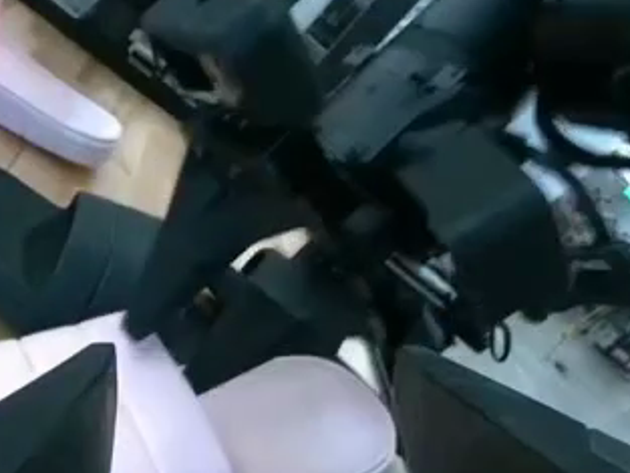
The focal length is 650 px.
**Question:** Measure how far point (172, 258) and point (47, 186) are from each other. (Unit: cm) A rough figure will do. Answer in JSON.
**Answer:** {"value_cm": 23}

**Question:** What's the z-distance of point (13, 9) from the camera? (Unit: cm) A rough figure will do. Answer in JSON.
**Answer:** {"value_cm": 60}

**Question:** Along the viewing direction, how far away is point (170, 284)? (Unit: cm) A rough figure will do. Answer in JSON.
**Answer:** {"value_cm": 23}

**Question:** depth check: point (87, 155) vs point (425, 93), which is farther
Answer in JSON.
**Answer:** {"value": "point (87, 155)"}

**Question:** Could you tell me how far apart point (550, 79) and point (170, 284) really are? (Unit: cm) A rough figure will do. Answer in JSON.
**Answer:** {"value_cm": 15}

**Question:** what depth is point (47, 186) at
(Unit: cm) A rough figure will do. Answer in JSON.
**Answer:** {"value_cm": 42}

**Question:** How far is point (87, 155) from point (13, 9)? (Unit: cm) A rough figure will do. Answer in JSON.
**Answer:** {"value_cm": 24}

